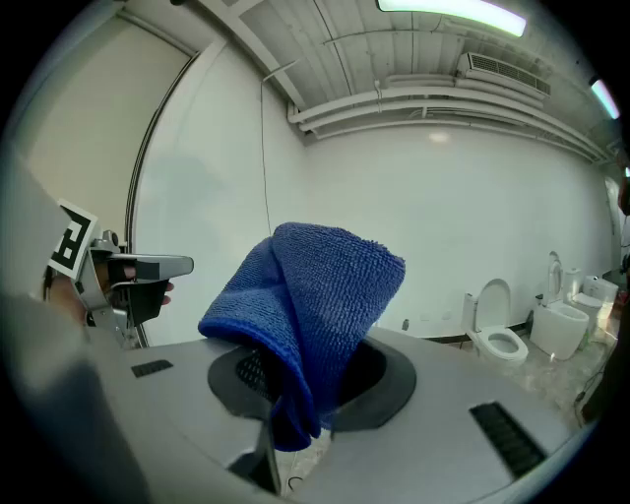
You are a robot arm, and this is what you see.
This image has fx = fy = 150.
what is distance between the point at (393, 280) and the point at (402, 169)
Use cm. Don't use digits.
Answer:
one hundred seventy-three centimetres
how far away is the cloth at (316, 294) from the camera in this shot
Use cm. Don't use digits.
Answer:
eight centimetres
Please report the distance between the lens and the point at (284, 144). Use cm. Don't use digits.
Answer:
one hundred twenty-three centimetres
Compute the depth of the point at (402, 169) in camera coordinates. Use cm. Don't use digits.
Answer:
one hundred thirty-one centimetres
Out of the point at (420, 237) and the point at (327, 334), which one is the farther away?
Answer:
the point at (420, 237)
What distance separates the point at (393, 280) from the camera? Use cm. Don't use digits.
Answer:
seven centimetres
